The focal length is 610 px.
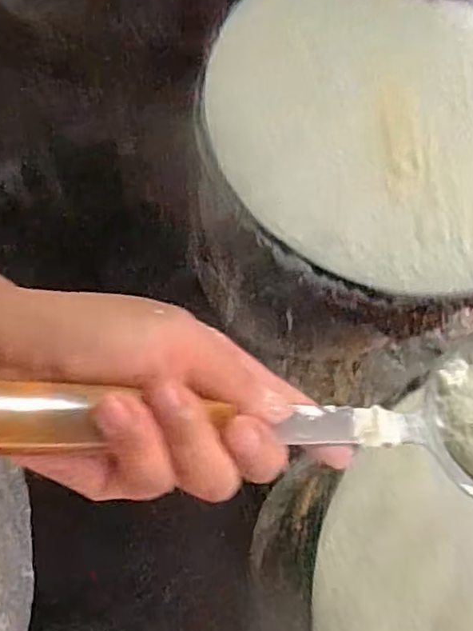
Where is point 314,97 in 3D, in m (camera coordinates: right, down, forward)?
(0.074, -0.209, 0.576)

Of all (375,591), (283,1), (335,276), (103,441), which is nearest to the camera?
(103,441)

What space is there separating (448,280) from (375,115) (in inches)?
6.56

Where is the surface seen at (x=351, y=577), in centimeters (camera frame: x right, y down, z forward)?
(8.5, 19.2, 47.8)

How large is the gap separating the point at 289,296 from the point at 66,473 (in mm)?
479

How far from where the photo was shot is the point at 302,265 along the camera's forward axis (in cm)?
55.0

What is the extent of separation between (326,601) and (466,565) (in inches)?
4.11

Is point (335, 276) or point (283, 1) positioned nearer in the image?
point (335, 276)

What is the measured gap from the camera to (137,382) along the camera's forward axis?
228 mm

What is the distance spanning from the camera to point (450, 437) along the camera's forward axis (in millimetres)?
332

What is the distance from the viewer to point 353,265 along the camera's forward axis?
0.542 metres

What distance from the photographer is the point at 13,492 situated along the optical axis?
86.2 cm

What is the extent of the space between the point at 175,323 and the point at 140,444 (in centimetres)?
4.7

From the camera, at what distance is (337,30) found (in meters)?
0.591

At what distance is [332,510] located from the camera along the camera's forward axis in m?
0.493

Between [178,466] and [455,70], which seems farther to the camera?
[455,70]

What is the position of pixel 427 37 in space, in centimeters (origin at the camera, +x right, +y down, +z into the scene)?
(18.6, -27.2, 58.8)

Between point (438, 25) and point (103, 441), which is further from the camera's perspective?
point (438, 25)

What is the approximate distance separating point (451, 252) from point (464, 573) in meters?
0.259

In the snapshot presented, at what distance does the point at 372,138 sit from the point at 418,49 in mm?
106

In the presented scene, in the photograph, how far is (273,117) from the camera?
571 mm

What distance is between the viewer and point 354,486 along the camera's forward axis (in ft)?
1.615

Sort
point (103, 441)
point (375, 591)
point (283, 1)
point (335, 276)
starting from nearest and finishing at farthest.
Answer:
point (103, 441) → point (375, 591) → point (335, 276) → point (283, 1)
